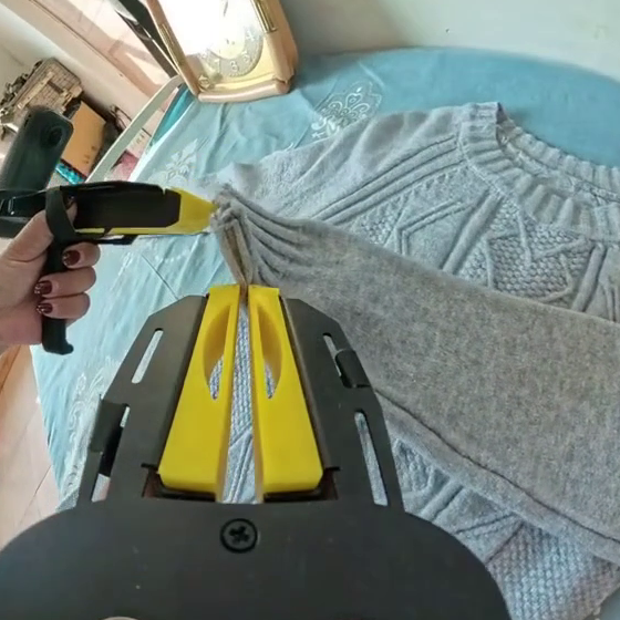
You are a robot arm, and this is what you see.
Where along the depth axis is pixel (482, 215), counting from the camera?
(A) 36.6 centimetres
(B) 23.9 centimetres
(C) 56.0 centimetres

A

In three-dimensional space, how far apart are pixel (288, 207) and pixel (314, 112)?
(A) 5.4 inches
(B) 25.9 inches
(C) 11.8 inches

C

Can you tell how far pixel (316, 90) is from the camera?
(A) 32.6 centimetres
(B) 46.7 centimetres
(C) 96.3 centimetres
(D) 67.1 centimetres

D

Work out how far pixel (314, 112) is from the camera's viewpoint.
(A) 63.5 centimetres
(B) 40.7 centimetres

A

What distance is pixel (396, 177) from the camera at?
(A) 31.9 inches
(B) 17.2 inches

B

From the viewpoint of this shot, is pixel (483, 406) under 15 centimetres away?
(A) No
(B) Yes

A

